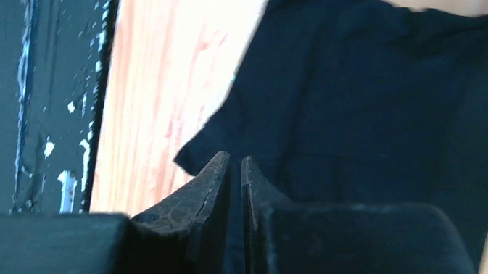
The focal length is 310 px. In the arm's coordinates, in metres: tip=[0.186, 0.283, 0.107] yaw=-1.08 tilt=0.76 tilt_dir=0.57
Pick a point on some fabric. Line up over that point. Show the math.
Fabric: at (369, 111)
Spot straight below the gripper: (250, 133)
Offset right in the picture ≈ 0.087 m
Offset up in the picture ≈ 0.017 m
Picture right, in the arm's axes = (cos(yaw), sin(yaw)) = (cos(-1.08), sin(-1.08)) = (0.471, -0.882)
Picture up, in the arm's axes = (-sin(yaw), cos(yaw)) = (0.882, 0.471)
Move = offset right * picture right + offset up * picture up = 0.087 * (0.471, -0.882) + 0.017 * (0.882, 0.471) = (0.056, -0.069) m
Target = tip + move = (0.186, 0.283) + (0.056, -0.069) = (0.242, 0.214) m
Length of the move = sqrt(0.056^2 + (-0.069)^2) = 0.089 m
Lined up already (within 0.02 m)? 0.089 >= 0.02, so no
